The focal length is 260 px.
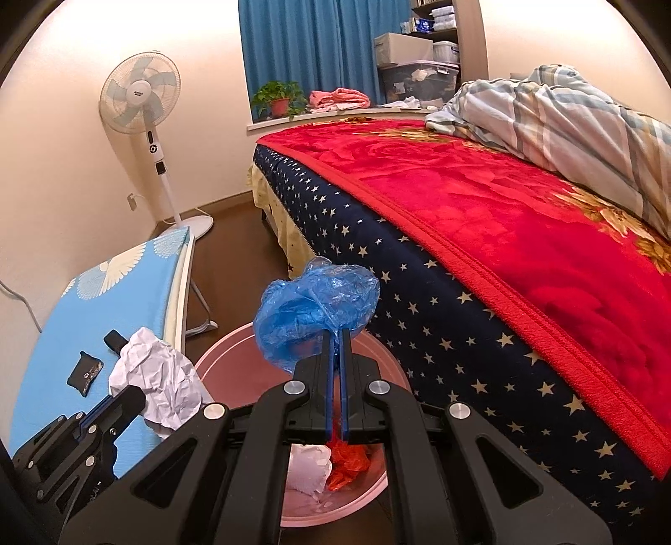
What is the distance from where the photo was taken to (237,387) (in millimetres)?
308

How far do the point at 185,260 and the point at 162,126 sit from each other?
125.3cm

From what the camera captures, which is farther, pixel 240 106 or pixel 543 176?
pixel 240 106

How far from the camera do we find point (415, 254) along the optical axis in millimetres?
198

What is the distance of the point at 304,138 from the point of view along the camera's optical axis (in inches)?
25.05

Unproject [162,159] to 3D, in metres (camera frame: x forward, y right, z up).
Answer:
(1.044, -0.922, 0.621)

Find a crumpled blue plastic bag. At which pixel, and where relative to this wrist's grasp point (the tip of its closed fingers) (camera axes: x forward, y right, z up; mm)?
[315, 308], offset (-2, -11, 20)

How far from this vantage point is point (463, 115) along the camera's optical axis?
0.626 metres

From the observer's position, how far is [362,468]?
0.946 ft

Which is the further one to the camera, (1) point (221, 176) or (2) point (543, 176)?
(1) point (221, 176)

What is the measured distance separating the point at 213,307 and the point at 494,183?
2.982ft

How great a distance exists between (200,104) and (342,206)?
4.815 feet

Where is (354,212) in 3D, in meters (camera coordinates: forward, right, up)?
(0.274, 0.021, 0.068)

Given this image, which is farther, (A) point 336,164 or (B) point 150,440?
(A) point 336,164

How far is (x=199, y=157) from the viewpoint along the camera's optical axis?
4.256ft

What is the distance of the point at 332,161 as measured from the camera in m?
0.399

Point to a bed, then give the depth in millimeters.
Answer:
[482, 252], 164 millimeters

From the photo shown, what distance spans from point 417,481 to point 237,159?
1.703 metres

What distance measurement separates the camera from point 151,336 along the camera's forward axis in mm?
159
